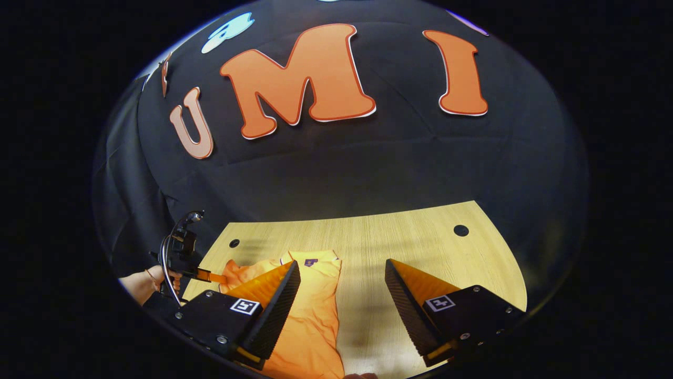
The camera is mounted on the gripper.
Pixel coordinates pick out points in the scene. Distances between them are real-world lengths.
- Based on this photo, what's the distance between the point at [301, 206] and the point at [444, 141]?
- 50.9 centimetres.
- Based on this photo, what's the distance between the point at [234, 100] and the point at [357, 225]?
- 59.3 centimetres.
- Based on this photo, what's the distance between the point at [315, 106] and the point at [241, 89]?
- 22.0 centimetres.
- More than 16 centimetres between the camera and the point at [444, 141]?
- Yes.
